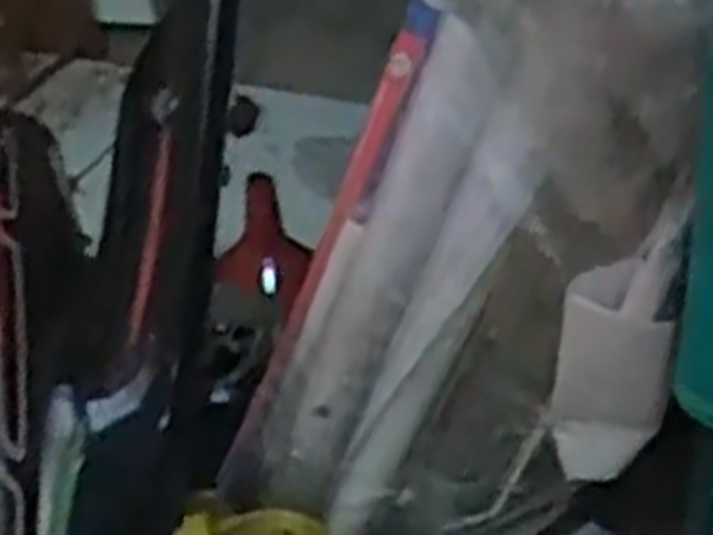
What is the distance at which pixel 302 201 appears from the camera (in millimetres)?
1259

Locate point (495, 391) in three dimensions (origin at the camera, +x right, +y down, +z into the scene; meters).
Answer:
(0.073, 0.065, 0.743)

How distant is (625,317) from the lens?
2.176ft

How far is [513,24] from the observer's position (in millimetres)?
635

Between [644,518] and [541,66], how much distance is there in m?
0.438

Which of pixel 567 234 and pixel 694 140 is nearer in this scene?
pixel 694 140

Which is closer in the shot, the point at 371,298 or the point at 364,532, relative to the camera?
the point at 371,298

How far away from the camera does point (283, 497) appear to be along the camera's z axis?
0.830m

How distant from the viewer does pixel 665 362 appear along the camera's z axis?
2.254 ft

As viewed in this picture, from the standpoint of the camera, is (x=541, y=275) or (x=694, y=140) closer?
(x=694, y=140)

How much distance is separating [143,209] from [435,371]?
176 millimetres

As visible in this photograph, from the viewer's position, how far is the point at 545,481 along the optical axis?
2.557 feet

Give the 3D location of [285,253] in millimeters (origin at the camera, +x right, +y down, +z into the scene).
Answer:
(-52, -10, 1039)

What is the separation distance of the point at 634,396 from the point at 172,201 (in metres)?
0.259

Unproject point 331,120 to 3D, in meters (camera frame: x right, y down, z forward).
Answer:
(-0.024, -0.137, 1.323)

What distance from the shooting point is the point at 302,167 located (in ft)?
4.092

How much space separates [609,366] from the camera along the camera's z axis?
697 mm

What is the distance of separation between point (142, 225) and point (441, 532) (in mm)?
245

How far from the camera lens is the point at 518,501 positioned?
0.788 meters

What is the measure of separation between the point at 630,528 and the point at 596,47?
0.468 metres

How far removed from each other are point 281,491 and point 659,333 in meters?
0.265

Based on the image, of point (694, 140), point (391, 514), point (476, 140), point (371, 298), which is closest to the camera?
point (694, 140)

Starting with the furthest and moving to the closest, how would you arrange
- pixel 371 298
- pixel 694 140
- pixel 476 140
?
pixel 371 298, pixel 476 140, pixel 694 140
